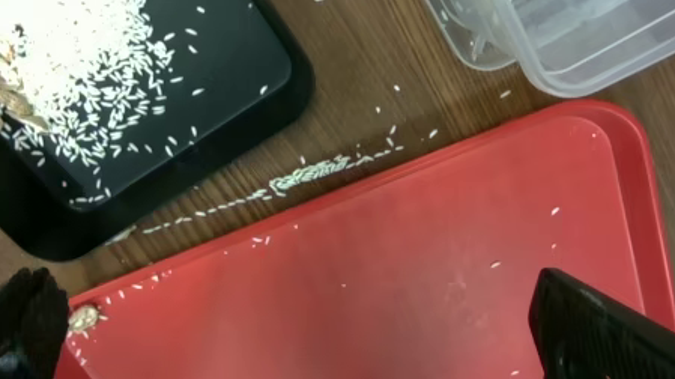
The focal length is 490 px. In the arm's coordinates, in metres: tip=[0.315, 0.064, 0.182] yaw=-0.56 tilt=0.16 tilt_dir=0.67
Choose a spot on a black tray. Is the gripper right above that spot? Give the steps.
Black tray: pixel (18, 193)
Where the gripper would land: (280, 79)
Gap right in the image ≈ -0.149 m
Gap up in the image ≈ -0.063 m
Image right, in the arm's axes = (cos(yaw), sin(yaw)) = (cos(-0.56), sin(-0.56)) = (0.847, -0.531)
Image up, in the arm's axes = (-sin(yaw), cos(yaw)) = (0.531, 0.847)
Move = gap right · image right + gap up · image up = -0.149 · (0.847, -0.531) + (-0.063) · (0.531, 0.847) = (-0.160, 0.026) m
Target = tip + move = (0.315, 0.064) + (-0.160, 0.026) = (0.155, 0.090) m
Length of the move = √((-0.160)² + 0.026²) = 0.162 m
Lined up (within 0.02 m)? 0.162 ≥ 0.02, so no
